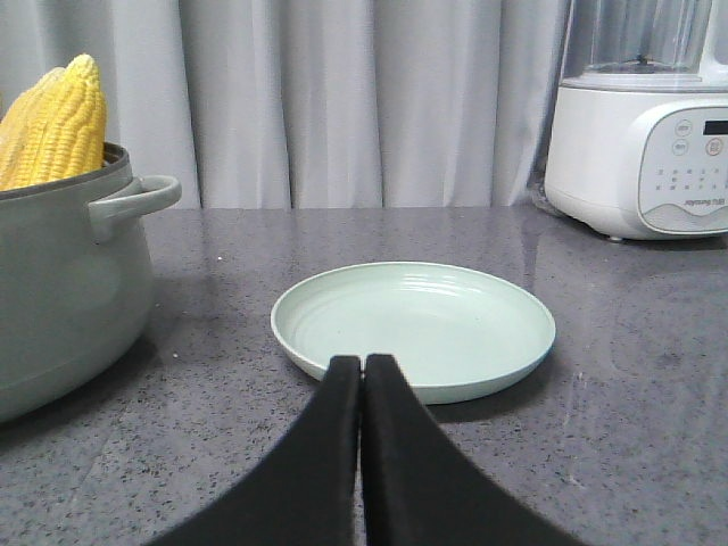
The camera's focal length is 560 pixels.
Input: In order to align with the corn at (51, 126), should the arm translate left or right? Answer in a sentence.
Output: I'd say left.
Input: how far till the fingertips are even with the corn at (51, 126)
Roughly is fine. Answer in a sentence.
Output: I'd say 0.28 m.
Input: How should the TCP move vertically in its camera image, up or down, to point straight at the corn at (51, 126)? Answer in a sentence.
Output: Move the hand up.
